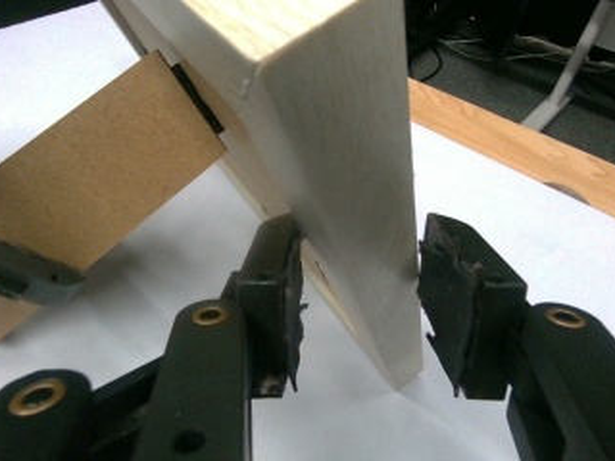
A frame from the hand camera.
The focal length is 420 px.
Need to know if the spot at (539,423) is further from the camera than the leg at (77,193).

no

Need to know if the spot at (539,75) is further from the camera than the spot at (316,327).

yes

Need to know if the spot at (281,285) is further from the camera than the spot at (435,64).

no

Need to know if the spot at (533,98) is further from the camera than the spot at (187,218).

yes

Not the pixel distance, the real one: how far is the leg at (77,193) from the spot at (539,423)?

17.5 centimeters

